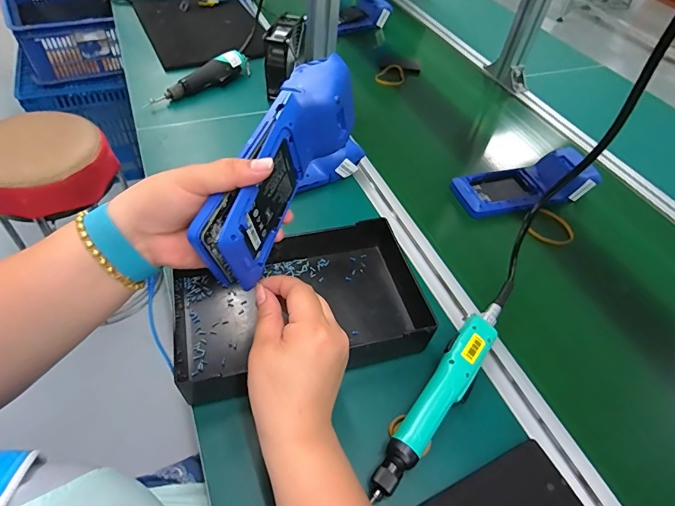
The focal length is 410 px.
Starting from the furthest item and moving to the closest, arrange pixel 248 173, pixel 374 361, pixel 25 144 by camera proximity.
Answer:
pixel 25 144 → pixel 374 361 → pixel 248 173

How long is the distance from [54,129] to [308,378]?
3.440ft

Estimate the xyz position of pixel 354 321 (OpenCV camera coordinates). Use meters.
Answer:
(0.019, 0.078, 0.472)

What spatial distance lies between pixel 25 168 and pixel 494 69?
1093 millimetres

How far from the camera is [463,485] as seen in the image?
1.210 feet

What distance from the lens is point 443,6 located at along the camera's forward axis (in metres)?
1.359

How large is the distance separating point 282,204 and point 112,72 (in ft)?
4.702

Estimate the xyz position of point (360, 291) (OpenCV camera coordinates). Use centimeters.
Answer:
(2.8, 4.7, 50.1)

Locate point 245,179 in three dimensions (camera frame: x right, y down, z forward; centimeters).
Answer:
(-6.7, -5.4, 30.1)

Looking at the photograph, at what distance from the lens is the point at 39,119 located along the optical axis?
1011mm

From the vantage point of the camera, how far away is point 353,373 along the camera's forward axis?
1.417 ft

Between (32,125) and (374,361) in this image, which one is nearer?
(374,361)

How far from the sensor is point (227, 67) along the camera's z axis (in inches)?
31.38

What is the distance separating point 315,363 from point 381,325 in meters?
0.194

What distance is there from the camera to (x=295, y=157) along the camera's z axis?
376 millimetres

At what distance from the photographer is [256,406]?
0.295 meters

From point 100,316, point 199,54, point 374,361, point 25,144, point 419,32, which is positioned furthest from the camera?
point 419,32

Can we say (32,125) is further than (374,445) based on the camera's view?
Yes

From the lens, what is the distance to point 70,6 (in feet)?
5.724

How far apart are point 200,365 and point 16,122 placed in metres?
0.968

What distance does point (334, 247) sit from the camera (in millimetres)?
543

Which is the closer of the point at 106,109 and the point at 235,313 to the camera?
the point at 235,313

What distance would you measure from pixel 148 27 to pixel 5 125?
422mm
